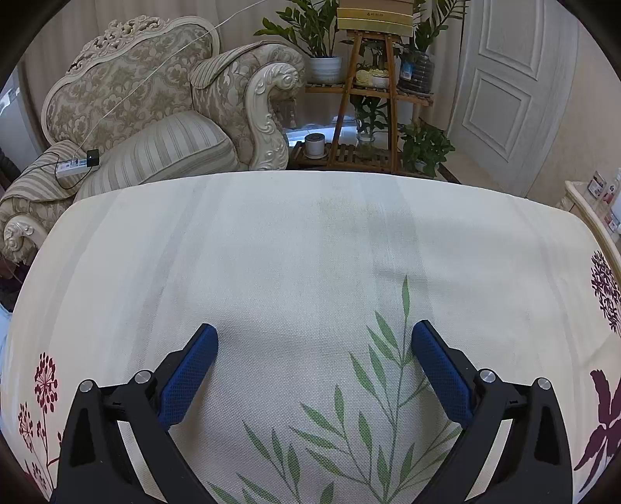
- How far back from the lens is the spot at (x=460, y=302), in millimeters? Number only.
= 116
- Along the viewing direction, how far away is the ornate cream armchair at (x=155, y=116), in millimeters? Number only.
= 827
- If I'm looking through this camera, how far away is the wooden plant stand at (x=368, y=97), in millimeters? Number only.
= 879
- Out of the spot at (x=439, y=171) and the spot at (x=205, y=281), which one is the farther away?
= spot at (x=439, y=171)
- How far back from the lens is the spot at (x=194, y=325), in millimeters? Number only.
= 113
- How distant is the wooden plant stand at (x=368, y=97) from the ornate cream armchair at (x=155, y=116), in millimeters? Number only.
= 1044
